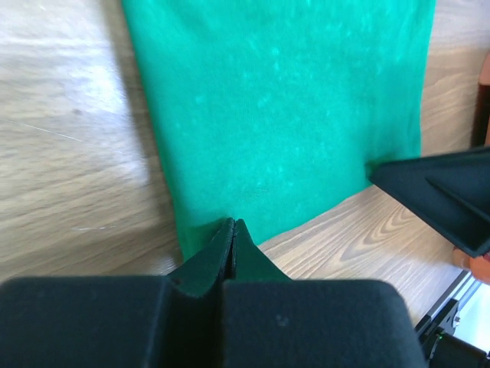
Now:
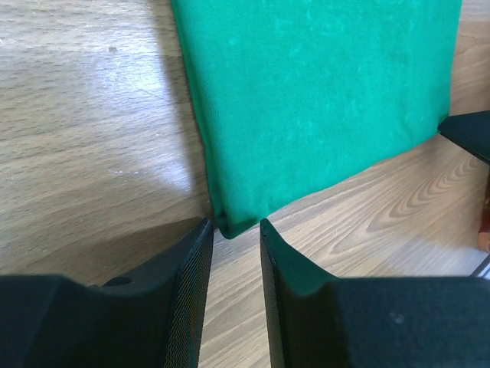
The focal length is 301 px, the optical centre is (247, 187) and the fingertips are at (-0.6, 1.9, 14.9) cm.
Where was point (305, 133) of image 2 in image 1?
[275, 178]
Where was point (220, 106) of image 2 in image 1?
[185, 164]
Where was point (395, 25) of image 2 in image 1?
[363, 70]
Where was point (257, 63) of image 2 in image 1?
[225, 116]
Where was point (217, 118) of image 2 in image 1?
[182, 177]
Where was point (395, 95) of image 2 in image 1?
[363, 134]
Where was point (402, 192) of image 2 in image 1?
[376, 220]
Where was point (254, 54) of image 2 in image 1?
[222, 107]
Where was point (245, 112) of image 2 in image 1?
[212, 165]
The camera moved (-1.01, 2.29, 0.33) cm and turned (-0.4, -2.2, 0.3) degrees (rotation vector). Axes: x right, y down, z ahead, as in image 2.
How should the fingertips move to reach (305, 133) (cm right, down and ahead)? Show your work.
Match in image 1: (275, 178)
Lens distortion: small
Without the rotation = (275, 178) rotated by (0.4, 2.2, -0.3) degrees = (287, 176)
Disparity in y = 176 - 133 = 43 px
Pixels from centre = 176 - 187 = -11 px
Depth = (focal length · move down - pixels from centre · move ahead) / disparity = (301 · 2.29 - (-11) · 0.33) / 43 = (689.29 - (-3.63)) / 43 = 692.92 / 43 = 16.1 cm
Right of the camera = (x - centre x) · depth / focal length = (305 - 247) · 16.1 / 301 = 3.1 cm
Down from the camera = (y - centre y) · depth / focal length = (133 - 187) · 16.1 / 301 = -2.9 cm
From the fingertips = (right, down, depth) - fingertips = (3.1, -2.9, 16.1) - (-0.6, 1.9, 14.9) = (3.7, -4.8, 1.2) cm
Between the fingers? no
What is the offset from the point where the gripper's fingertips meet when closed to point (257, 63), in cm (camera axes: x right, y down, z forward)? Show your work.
Match in image 1: (225, 116)
Lens distortion: small
Without the rotation = (225, 116) rotated by (0.4, 2.2, -0.3) degrees = (236, 114)
Disparity in y = 114 - 63 = 51 px
Pixels from centre = 114 - 187 = -73 px
Depth = (focal length · move down - pixels from centre · move ahead) / disparity = (301 · 2.29 - (-73) · 0.33) / 51 = (689.29 - (-24.09)) / 51 = 713.38 / 51 = 14.0 cm
Right of the camera = (x - centre x) · depth / focal length = (257 - 247) · 14.0 / 301 = 0.5 cm
Down from the camera = (y - centre y) · depth / focal length = (63 - 187) · 14.0 / 301 = -5.8 cm
From the fingertips = (right, down, depth) - fingertips = (0.5, -5.8, 14.0) - (-0.6, 1.9, 14.9) = (1.1, -7.7, -0.9) cm
Between the fingers? no
